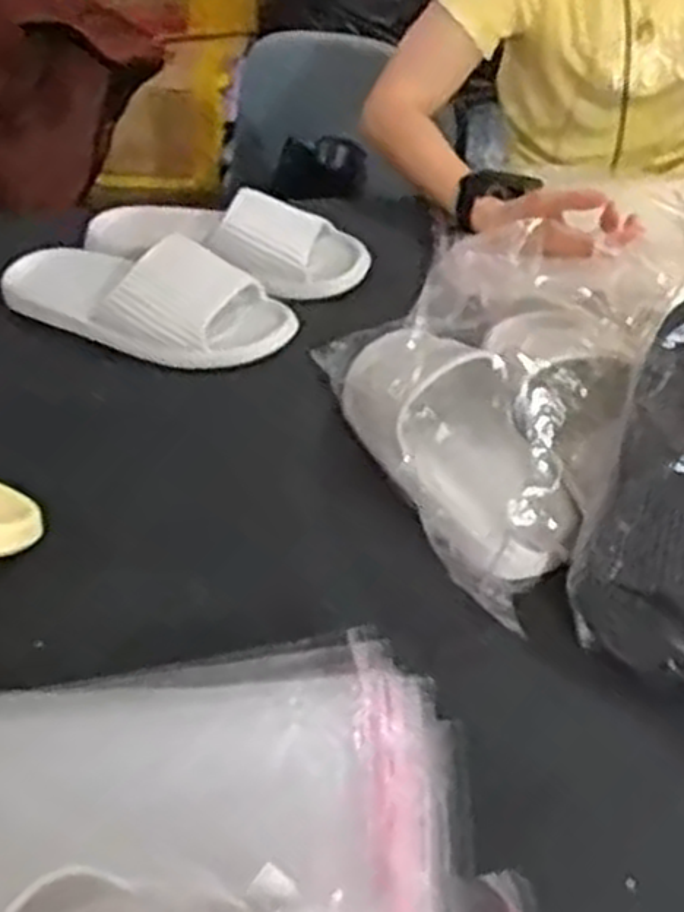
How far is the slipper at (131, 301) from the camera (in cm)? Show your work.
Opposite edges: (28, 254), (282, 348)
Real span across the view ≈ 24.2 cm
Span in the image = √((282 − 28)² + (348 − 254)²) = 271 px
Focal length ≈ 1080 px
Depth = focal length × real span ÷ span in the image = 1080 × 24.2 ÷ 271 = 96.4 cm
